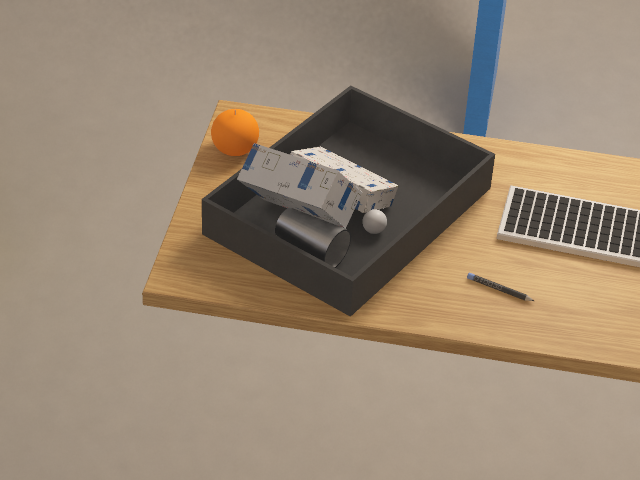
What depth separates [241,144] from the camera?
8.606 ft

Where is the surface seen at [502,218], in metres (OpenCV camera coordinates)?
(0.300, -0.035, 2.548)

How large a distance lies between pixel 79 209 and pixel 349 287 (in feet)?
5.093

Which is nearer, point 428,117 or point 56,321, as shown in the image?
point 56,321

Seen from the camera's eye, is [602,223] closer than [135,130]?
Yes

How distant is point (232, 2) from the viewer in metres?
4.459

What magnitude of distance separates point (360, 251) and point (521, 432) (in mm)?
943

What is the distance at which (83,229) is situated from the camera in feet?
12.154

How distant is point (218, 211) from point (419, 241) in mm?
324

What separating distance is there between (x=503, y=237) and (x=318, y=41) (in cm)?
191.2

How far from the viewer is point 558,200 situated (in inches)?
101.85

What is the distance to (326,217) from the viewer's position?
7.963 feet

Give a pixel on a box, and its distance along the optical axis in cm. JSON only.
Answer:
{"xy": [300, 185], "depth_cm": 239.8}

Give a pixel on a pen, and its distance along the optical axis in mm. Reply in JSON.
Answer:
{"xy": [499, 287], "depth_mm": 2432}

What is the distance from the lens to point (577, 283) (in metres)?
2.457

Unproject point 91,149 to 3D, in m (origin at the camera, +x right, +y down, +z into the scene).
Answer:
(-0.581, -0.230, 3.933)

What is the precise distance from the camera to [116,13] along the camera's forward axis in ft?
14.424

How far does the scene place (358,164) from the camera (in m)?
2.658

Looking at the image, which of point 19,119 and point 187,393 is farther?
point 19,119
